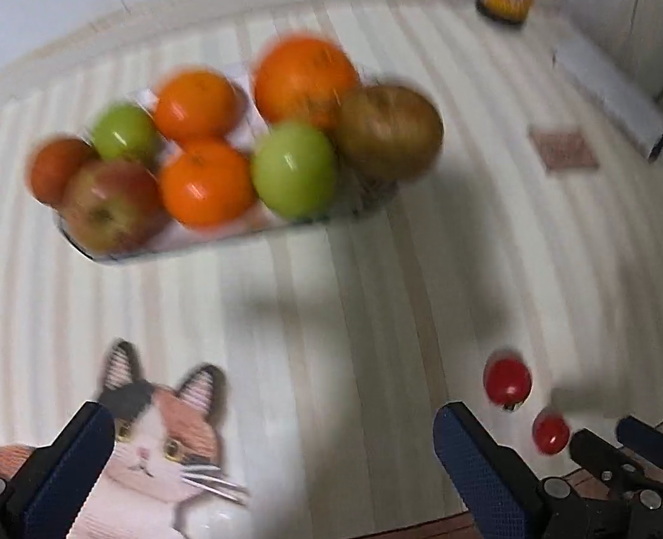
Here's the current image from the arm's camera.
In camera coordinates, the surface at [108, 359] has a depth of 23.5 cm.
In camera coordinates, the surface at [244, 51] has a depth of 33.2 cm.
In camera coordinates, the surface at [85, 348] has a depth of 23.7 cm.
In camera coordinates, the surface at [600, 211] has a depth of 28.2 cm.
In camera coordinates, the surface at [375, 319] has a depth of 24.9 cm.
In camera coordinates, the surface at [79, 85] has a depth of 32.7 cm.
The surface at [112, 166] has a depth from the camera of 21.1 cm.
